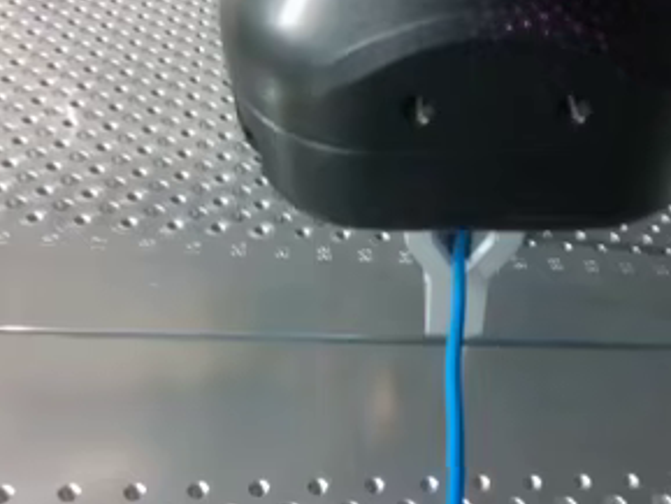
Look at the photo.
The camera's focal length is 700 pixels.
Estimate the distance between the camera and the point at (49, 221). Somewhere near 33.3 centimetres.
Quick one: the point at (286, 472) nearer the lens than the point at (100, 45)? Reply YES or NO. YES
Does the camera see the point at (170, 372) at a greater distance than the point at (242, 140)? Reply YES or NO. NO
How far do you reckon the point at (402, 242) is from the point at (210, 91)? The distance is about 17.0 centimetres.
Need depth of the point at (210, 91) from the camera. Its depth is about 44.4 centimetres.
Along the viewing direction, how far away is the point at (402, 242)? The camera is 35.3 centimetres from the point at (402, 242).
